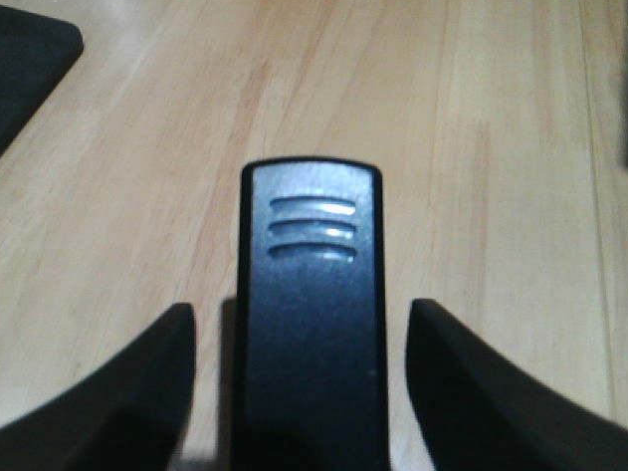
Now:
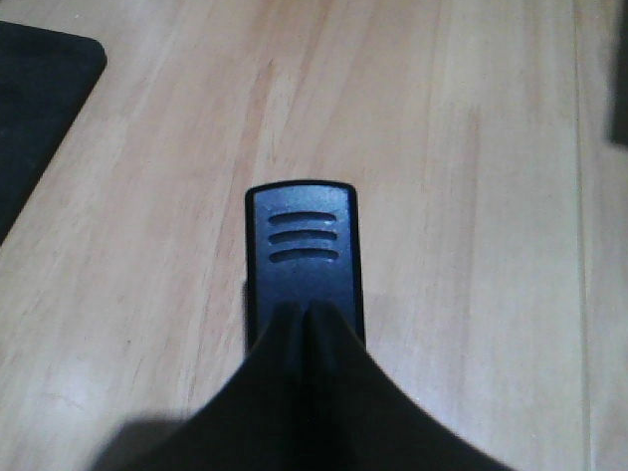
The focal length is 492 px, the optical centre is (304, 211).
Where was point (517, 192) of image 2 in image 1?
[531, 215]
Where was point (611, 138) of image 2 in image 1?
[627, 164]
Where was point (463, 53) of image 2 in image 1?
[470, 69]
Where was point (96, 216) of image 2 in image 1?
[53, 214]
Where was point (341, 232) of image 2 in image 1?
[362, 224]
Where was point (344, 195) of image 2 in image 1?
[368, 178]
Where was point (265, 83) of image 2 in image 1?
[258, 83]
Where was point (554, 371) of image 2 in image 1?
hidden
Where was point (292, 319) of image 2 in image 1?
on the gripper
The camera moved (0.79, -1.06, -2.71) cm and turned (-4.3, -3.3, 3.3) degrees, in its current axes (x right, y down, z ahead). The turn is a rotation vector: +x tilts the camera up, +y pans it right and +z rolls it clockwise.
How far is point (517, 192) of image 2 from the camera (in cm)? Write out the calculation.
Same point in image 1: (531, 215)
Lens distortion: small
Without the rotation = (531, 215) rotated by (4.3, 3.3, -3.3) degrees = (566, 163)
Disparity in x = 566 − 517 = 49 px
Pixels from centre = 566 − 304 = 262 px
Depth = (focal length × move right − pixels from centre × move ahead) ÷ disparity = (492 × 0.79 − 262 × (-2.71)) ÷ 49 = (388.68 − (-710.02)) ÷ 49 = 1098.7 ÷ 49 = 22.4 cm
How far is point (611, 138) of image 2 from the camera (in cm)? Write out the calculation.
Same point in image 1: (627, 164)
Lens distortion: small
Without the rotation = (627, 164) rotated by (4.3, 3.3, -3.3) degrees = (669, 103)
Disparity in x = 669 − 611 = 58 px
Pixels from centre = 669 − 304 = 365 px
Depth = (focal length × move right − pixels from centre × move ahead) ÷ disparity = (492 × 0.79 − 365 × (-2.71)) ÷ 58 = (388.68 − (-989.15)) ÷ 58 = 1377.83 ÷ 58 = 23.8 cm
